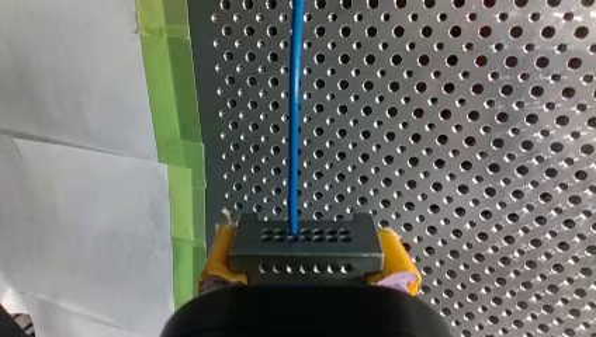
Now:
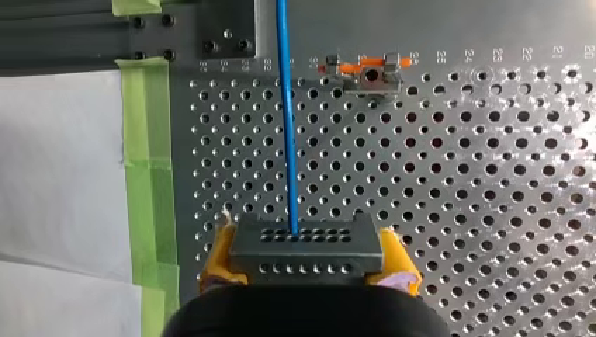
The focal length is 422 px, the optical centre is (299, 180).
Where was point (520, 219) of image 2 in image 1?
[573, 89]
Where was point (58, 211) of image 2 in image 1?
[76, 86]
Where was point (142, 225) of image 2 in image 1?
[164, 100]
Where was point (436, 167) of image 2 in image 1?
[485, 30]
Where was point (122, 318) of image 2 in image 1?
[151, 194]
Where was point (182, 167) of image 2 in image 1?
[201, 36]
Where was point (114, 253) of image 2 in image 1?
[137, 130]
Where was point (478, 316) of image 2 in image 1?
[512, 192]
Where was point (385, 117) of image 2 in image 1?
out of view
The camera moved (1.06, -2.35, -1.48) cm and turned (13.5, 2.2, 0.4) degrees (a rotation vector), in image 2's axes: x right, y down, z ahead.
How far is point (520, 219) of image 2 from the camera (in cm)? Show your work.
Same point in image 1: (573, 89)
Lens distortion: small
With the camera's turn undone = (573, 89) rotated by (-13.5, -2.2, -0.4) degrees = (544, 189)
Disparity in y = 189 − 219 = -30 px
Pixels from centre = 189 − 180 = 9 px
Depth = (focal length × move down − pixels from centre × move ahead) ÷ disparity = (422 × (-2.35) − 9 × (-1.48)) ÷ (-30) = (-991.7 − (-13.32)) ÷ (-30) = -978.38 ÷ (-30) = 32.6 cm
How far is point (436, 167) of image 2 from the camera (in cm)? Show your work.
Same point in image 1: (485, 30)
Lens distortion: small
With the camera's turn undone = (485, 30) rotated by (-13.5, -2.2, -0.4) degrees = (456, 135)
Disparity in y = 135 − 167 = -32 px
Pixels from centre = 135 − 180 = -45 px
Depth = (focal length × move down − pixels from centre × move ahead) ÷ disparity = (422 × (-2.35) − (-45) × (-1.48)) ÷ (-32) = (-991.7 − 66.6) ÷ (-32) = -1058.3 ÷ (-32) = 33.1 cm
